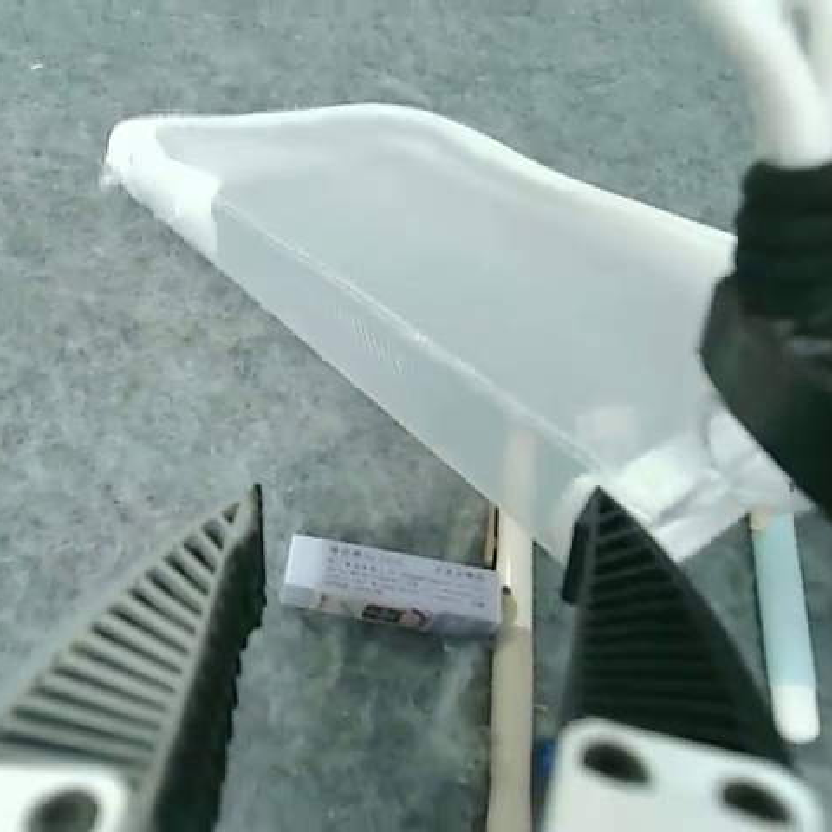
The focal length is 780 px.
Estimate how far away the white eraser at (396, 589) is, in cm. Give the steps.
True size ≈ 5.8 cm
Edge pixels: (284, 570), (501, 608)
Size in the image = √((501 − 284)² + (608 − 570)²) = 220 px
Depth = focal length × true size / size in the image = 780 × 5.8 / 220 = 20.6 cm
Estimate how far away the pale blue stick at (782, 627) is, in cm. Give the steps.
True size ≈ 1.4 cm
Edge pixels: (761, 630), (808, 624)
Size in the image = √((808 − 761)² + (630 − 624)²) = 47 px
Depth = focal length × true size / size in the image = 780 × 1.4 / 47 = 23.2 cm
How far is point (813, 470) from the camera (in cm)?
9.8
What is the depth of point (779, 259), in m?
0.105
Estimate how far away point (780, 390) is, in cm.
10.2
